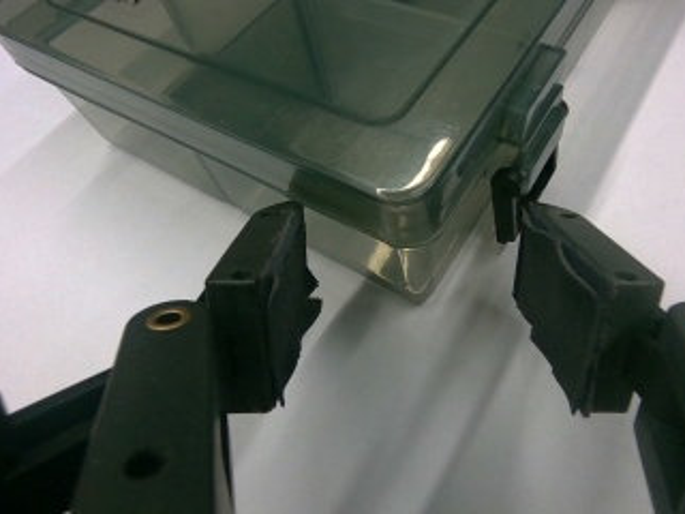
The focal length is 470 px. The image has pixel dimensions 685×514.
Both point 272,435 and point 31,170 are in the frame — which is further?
point 31,170

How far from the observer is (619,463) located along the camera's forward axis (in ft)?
0.288

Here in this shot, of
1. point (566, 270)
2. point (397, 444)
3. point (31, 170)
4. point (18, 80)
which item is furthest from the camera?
point (18, 80)

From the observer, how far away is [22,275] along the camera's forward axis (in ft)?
0.473

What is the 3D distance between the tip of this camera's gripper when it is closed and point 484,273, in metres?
0.017

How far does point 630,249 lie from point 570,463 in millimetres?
54

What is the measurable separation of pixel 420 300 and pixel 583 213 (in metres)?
0.049

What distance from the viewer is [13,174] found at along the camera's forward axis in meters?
0.168

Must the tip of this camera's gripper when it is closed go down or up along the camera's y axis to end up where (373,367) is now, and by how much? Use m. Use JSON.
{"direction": "down", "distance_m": 0.024}

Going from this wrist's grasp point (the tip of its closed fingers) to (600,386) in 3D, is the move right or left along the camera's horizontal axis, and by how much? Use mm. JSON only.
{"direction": "right", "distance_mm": 17}

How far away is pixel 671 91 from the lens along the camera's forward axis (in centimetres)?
13.1

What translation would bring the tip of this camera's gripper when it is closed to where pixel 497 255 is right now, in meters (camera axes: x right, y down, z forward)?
(0.019, -0.002, 0.003)

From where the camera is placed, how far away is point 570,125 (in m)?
0.132

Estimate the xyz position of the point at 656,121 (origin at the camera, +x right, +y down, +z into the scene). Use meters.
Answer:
(0.092, -0.040, 0.127)

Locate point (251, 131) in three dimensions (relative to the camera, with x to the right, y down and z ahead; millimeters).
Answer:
(-16, -22, 84)

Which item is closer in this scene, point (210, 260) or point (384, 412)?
point (384, 412)

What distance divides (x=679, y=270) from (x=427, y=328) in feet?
0.205

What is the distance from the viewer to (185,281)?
13.1cm

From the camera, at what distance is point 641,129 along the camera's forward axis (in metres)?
0.127

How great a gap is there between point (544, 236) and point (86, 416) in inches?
2.84

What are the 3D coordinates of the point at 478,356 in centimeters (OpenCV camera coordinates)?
(3.1, 2.3, 10.4)

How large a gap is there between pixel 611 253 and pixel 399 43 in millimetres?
55

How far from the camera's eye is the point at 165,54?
10.0 cm

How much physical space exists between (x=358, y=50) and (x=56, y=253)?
112 millimetres

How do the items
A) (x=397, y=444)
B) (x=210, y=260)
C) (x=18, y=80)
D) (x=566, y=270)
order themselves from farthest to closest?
(x=18, y=80)
(x=210, y=260)
(x=397, y=444)
(x=566, y=270)

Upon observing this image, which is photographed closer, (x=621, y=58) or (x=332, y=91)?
(x=332, y=91)

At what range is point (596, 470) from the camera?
0.088 metres
